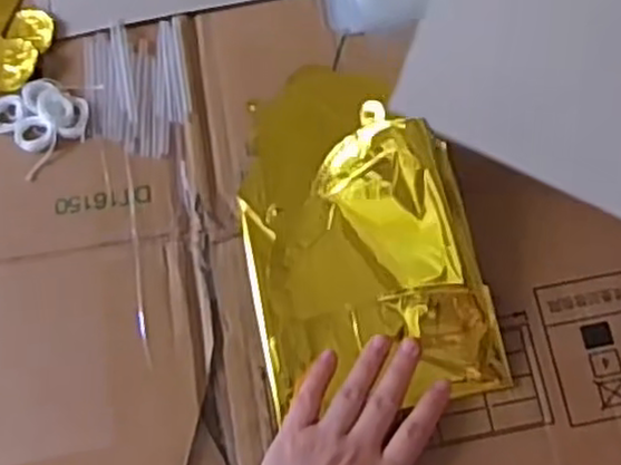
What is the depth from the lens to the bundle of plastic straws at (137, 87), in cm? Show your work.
Edge pixels: (160, 21), (160, 158)
Physical size parallel to the image plane ≈ 9.6 cm
Apparent size = 158 - 21 = 137 px
Focal length ≈ 810 px
Distance from the camera = focal length * physical size / apparent size = 810 * 9.6 / 137 = 56.8 cm
